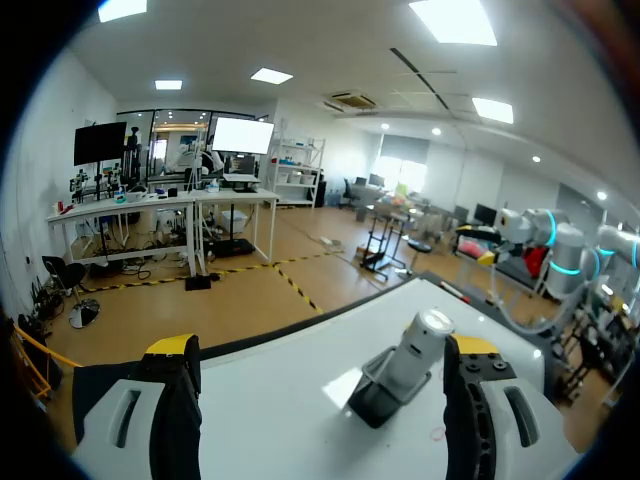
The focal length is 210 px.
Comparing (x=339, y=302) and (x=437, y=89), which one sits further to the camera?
(x=437, y=89)

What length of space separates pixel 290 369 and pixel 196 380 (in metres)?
0.28

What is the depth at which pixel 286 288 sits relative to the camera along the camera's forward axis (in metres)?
1.88

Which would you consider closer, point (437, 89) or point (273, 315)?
point (273, 315)

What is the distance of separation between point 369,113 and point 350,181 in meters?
2.09

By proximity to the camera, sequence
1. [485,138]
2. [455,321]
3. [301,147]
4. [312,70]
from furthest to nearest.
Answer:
[301,147] > [485,138] > [312,70] > [455,321]

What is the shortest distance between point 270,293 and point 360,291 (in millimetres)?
880

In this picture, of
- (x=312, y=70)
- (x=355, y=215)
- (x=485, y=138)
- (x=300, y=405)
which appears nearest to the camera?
(x=300, y=405)

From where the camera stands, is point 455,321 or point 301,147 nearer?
point 455,321

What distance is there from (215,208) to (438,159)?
4.69 metres

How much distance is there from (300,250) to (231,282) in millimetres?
1125

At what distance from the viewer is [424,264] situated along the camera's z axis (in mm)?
3005

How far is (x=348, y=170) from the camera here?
5.57 metres

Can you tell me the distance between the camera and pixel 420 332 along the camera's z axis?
18.4 centimetres

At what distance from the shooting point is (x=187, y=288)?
1.51 metres

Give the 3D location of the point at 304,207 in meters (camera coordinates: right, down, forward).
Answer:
(-0.494, -0.965, 5.060)

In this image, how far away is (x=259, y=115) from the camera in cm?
451.8

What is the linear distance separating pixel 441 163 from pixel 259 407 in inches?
205.23

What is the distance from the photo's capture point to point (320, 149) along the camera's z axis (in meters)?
4.77

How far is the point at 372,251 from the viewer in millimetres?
2800

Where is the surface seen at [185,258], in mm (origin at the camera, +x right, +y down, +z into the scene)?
(-1499, 120, 1926)

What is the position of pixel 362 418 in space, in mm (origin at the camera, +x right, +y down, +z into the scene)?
(56, 257, 238)

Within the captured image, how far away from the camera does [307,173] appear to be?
4.96 metres
